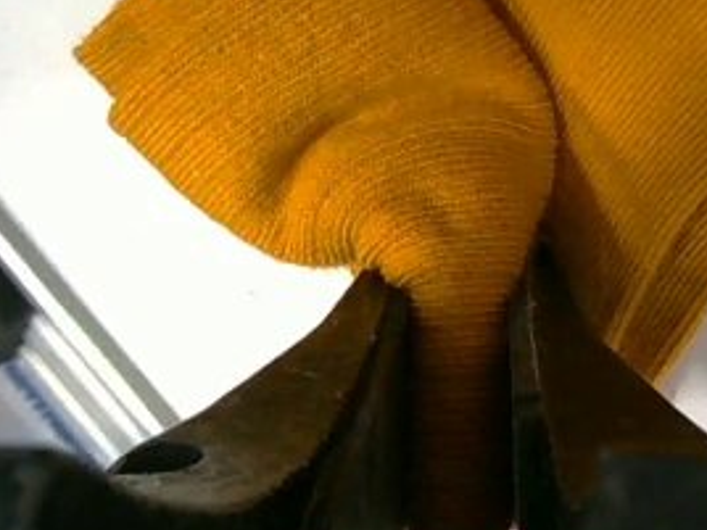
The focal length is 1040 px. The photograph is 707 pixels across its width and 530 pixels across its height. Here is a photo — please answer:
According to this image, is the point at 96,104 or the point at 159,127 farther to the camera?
the point at 96,104

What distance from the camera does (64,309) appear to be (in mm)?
313

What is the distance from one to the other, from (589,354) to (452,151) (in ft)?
0.109

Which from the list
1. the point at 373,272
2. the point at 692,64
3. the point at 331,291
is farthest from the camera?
the point at 331,291

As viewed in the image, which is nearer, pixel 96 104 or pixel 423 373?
pixel 423 373

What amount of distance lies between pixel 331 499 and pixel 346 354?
0.031m

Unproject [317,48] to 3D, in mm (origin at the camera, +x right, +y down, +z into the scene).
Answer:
(-4, -25, 122)

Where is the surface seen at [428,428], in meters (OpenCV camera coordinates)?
(0.009, 0.018, 0.120)

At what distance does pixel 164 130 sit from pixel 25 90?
127 millimetres

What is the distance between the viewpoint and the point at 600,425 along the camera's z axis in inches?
3.17

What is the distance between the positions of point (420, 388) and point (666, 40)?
4.8 centimetres

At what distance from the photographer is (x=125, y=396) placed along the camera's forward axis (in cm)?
31.6

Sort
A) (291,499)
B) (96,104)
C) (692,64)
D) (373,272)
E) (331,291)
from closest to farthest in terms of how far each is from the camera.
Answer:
(291,499), (692,64), (373,272), (331,291), (96,104)

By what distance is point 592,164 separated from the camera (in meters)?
0.122

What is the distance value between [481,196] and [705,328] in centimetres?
4.1

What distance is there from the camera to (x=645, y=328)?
0.132m

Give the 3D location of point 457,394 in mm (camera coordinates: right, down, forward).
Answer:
(12, 15, 120)

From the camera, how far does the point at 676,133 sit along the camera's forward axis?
109 mm

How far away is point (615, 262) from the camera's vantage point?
0.417 feet

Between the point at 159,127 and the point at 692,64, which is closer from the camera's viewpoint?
the point at 692,64

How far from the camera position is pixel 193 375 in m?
0.275

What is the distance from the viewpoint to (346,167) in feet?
0.404

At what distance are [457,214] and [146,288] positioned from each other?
157 millimetres
